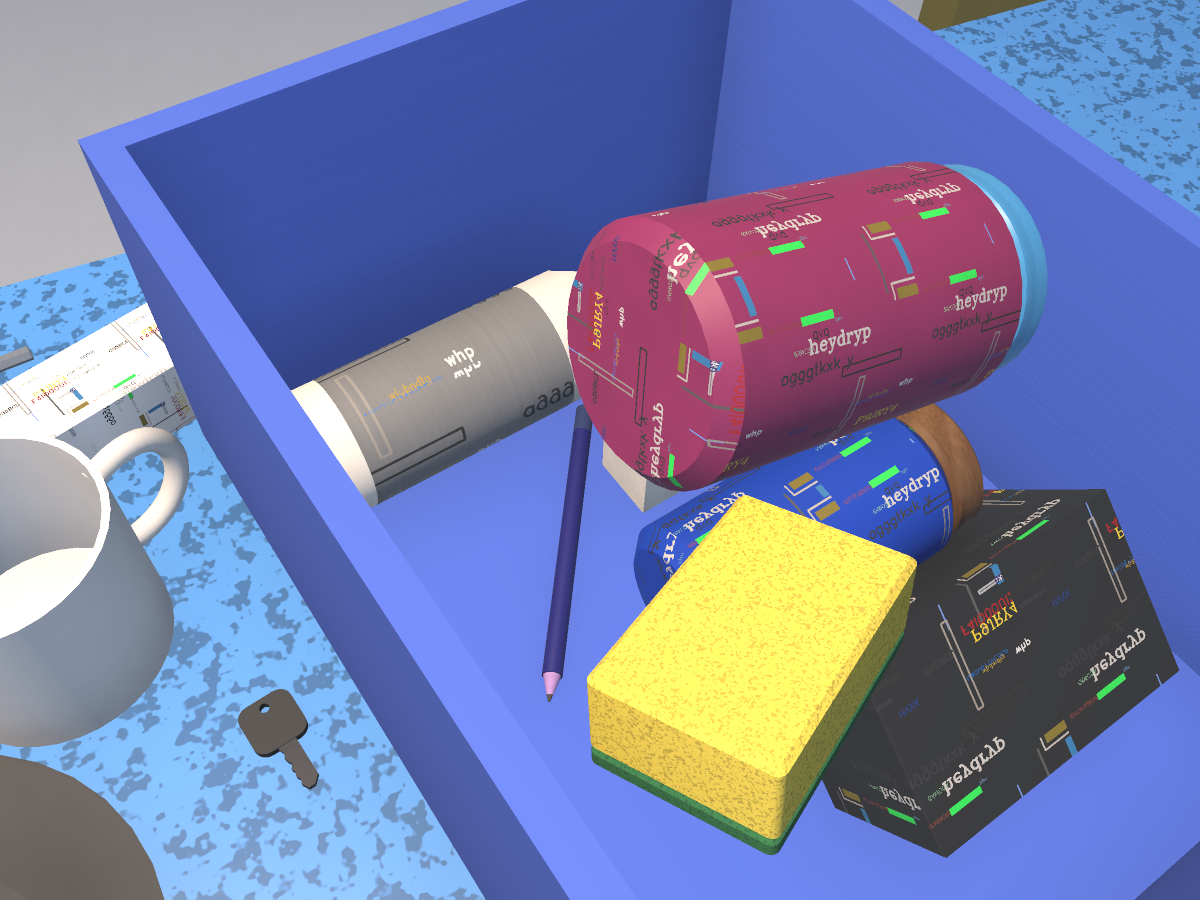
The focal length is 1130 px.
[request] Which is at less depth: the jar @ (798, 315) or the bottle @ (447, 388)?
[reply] the jar
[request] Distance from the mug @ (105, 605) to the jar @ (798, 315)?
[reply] 26.9 cm
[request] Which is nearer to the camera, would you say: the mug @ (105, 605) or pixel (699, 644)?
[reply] pixel (699, 644)
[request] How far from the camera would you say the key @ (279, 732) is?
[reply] 44.3 cm
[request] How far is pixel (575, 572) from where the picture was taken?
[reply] 48.9 cm
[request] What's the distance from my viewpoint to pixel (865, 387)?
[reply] 33.5 cm
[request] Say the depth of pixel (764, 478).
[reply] 38.6 cm
